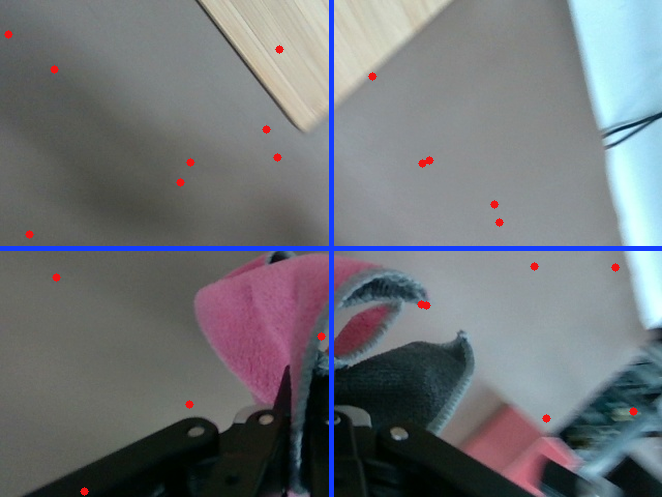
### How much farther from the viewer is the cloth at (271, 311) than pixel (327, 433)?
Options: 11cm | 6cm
6cm

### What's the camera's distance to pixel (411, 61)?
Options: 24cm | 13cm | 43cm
43cm

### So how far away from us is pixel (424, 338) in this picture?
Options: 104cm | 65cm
65cm

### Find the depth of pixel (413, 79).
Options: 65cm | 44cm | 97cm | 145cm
44cm

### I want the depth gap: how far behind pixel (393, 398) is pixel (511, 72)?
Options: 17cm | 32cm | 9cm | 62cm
32cm

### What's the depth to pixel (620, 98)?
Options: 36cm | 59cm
59cm

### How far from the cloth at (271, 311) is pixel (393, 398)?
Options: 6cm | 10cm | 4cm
6cm

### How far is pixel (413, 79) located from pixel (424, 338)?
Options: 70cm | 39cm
39cm

